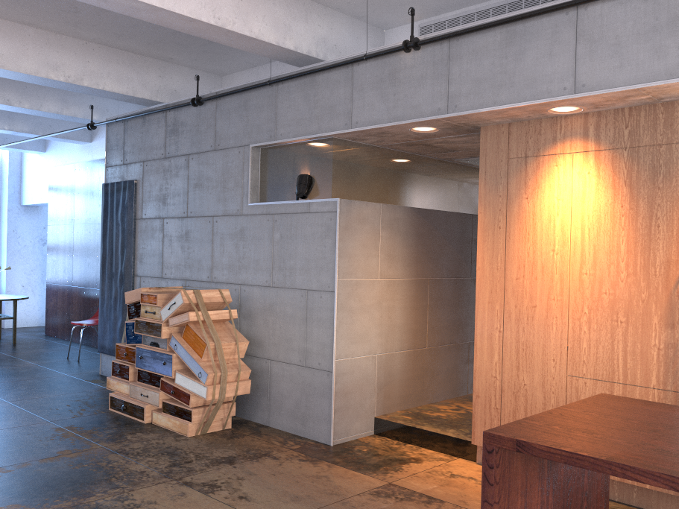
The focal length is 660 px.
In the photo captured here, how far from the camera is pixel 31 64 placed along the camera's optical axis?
7105mm

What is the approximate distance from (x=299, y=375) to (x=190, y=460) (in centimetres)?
124

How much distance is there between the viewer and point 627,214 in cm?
442

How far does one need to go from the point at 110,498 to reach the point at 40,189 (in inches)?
395

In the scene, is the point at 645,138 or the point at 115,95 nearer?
the point at 645,138

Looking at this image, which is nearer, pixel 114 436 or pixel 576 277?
pixel 576 277

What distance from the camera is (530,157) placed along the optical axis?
4.95m

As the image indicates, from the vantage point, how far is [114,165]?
28.3 feet

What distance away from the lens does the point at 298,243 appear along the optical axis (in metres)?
6.07

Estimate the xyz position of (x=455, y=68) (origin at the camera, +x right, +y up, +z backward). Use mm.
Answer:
(855, 1374, -4867)

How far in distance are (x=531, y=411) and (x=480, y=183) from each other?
181 cm

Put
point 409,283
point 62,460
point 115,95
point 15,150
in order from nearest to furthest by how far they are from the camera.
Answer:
point 62,460 → point 409,283 → point 115,95 → point 15,150

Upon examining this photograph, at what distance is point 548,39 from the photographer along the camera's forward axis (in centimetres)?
433

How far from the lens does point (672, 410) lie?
120 inches

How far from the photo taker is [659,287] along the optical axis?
14.0ft

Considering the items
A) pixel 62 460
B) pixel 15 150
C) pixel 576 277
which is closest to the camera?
pixel 576 277

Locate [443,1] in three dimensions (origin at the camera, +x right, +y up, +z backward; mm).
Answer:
(936, 2285, -5953)

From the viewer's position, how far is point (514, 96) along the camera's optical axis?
451 cm

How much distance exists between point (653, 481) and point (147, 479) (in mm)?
3688

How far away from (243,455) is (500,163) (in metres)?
3.12

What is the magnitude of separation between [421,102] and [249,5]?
1.73 m

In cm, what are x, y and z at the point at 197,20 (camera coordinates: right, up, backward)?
(-111, 184, -525)

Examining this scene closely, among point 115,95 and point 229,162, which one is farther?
point 115,95
